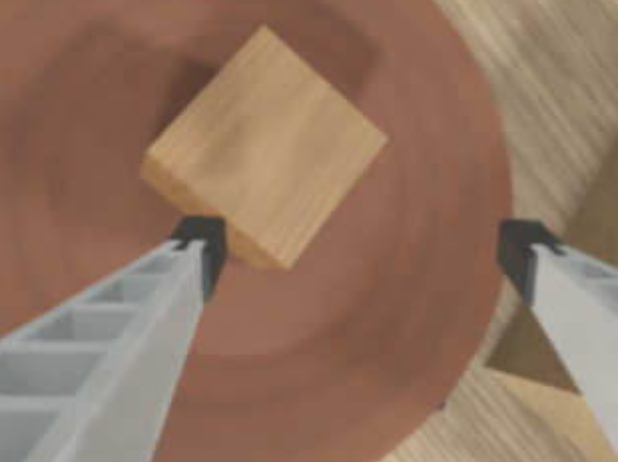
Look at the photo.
From the plate at column 78, row 206 to the block at column 264, row 152 it is 2.8 inches.
Of pixel column 244, row 118 and the plate at column 78, row 206, the one nearer the lens is pixel column 244, row 118.
From where the picture was taken, pixel column 589, row 64 is about 10.9 inches away.
Taking depth into account, pixel column 503, row 98 and pixel column 589, row 64 are 2.0 inches apart.
The camera's distance to the block at column 264, row 152 comes out to 6.9 inches.
